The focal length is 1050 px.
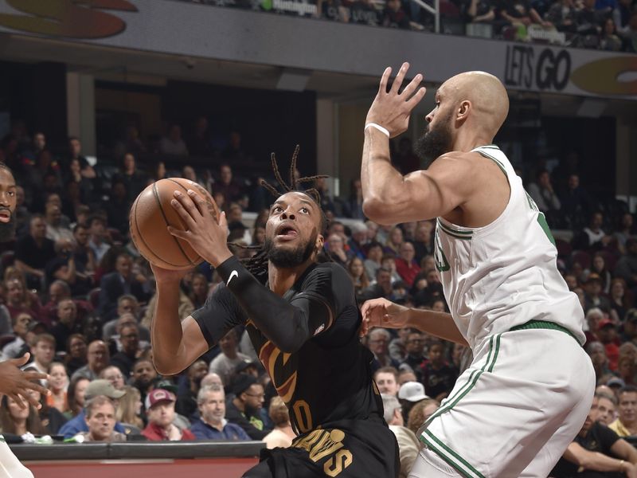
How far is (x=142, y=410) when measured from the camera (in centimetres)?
848

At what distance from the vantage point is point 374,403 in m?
3.93

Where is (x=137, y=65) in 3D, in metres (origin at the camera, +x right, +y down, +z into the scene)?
(-2.73, -2.61, 15.82)

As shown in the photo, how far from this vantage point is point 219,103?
18031mm

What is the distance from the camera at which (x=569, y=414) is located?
346 cm

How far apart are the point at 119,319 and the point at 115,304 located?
2.04 ft

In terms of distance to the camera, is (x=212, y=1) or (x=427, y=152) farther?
(x=212, y=1)

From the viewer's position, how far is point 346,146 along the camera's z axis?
19172 mm

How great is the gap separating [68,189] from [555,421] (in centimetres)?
976

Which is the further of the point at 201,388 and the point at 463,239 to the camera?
the point at 201,388

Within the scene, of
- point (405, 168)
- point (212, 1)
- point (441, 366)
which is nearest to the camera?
point (441, 366)

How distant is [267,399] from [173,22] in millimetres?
6777

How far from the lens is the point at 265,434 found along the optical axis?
26.9 feet

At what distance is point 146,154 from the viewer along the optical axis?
50.5 ft

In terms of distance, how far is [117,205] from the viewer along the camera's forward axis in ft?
41.1

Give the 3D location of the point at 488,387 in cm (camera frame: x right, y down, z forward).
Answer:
(55, 48, 338)

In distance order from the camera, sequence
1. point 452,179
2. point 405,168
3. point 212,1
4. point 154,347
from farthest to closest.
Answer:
1. point 405,168
2. point 212,1
3. point 154,347
4. point 452,179

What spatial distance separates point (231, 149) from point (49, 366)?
8.86 metres

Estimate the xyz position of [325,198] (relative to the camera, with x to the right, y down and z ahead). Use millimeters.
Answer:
(98, -583, 15242)

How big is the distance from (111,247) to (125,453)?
5.68m

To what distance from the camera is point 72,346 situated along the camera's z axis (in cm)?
908

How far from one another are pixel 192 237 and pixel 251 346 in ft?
21.6

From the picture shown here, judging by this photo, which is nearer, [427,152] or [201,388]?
[427,152]
